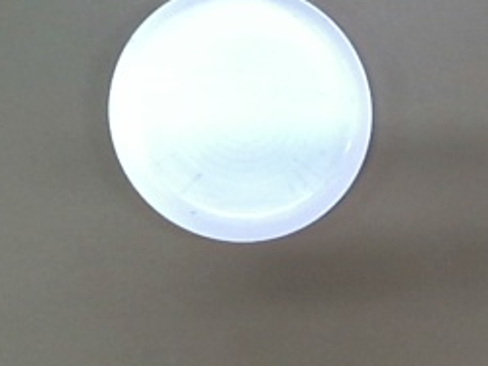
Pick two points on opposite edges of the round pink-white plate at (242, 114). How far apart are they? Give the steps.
Physical span ~ 18.7 cm
Opposite edges: (108, 112), (373, 112)
Span in pixels = 373 - 108 = 265 px
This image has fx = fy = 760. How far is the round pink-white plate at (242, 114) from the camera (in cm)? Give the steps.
Distance = focal length * physical span / span in pixels = 760 * 18.7 / 265 = 53.6 cm
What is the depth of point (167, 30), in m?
0.537
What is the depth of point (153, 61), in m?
0.542
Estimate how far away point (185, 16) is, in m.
0.537
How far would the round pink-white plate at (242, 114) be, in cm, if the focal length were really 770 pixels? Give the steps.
Distance = focal length * physical span / span in pixels = 770 * 18.7 / 265 = 54.3 cm
